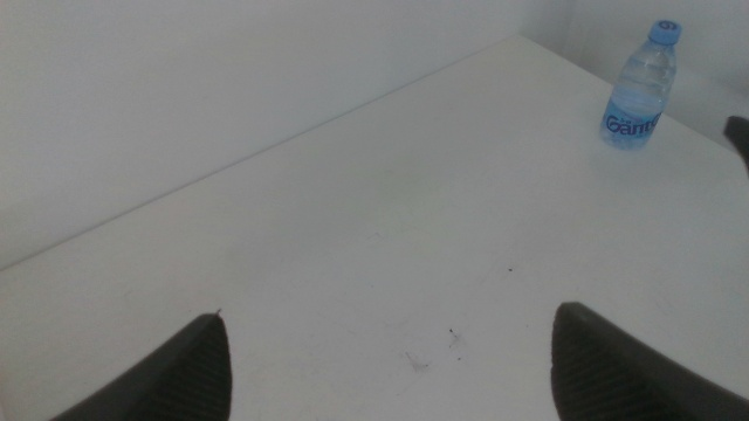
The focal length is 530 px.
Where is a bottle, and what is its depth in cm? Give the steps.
Location: (638, 99)
Endpoints: (620, 72), (668, 95)
Apparent size = √((668 − 620)² + (95 − 72)²) = 53 px
Real size ≈ 6.3 cm
Depth = focal length × real size / apparent size = 530 × 6.3 / 53 = 63.0 cm
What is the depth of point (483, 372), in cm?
49.8
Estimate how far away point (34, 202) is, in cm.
57.2
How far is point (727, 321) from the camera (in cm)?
52.2
